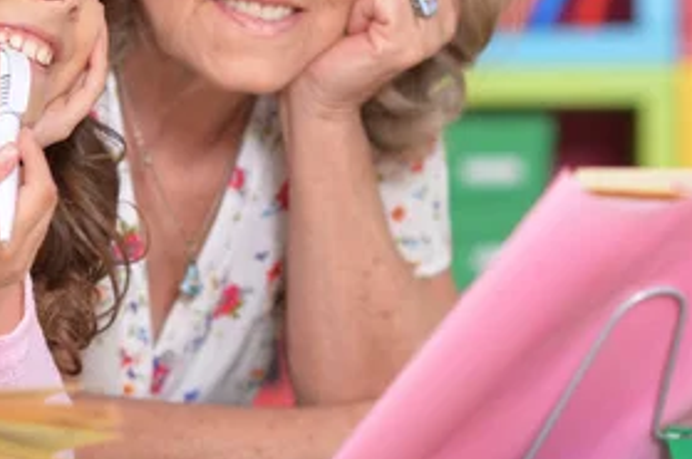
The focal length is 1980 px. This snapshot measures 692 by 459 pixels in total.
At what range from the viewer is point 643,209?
72 centimetres

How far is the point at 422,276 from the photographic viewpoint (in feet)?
6.01

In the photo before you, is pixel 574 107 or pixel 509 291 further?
pixel 574 107

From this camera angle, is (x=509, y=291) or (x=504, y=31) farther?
(x=504, y=31)

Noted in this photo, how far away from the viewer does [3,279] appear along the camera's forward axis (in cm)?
97

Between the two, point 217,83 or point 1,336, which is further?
point 217,83

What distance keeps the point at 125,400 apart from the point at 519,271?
0.81 m

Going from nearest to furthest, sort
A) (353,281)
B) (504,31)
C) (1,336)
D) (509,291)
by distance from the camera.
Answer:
(509,291) < (1,336) < (353,281) < (504,31)

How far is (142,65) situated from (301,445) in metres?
0.43

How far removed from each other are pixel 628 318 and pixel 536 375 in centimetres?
4

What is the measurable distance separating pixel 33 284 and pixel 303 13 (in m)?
0.37

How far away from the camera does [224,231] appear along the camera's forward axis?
1769mm

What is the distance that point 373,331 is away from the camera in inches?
68.1

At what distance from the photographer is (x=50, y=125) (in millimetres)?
1236

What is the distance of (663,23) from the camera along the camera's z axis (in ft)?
9.42

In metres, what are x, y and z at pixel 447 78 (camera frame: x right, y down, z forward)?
(0.09, -0.14, 1.79)

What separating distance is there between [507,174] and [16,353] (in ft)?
5.85

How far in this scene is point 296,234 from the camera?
67.7 inches

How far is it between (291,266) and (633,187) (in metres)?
1.05

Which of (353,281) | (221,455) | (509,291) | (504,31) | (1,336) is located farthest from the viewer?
(504,31)

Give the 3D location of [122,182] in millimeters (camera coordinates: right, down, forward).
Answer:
(-184, -39, 1634)

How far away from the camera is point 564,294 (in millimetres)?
735

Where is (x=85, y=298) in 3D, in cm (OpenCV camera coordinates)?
(-18, 5, 141)
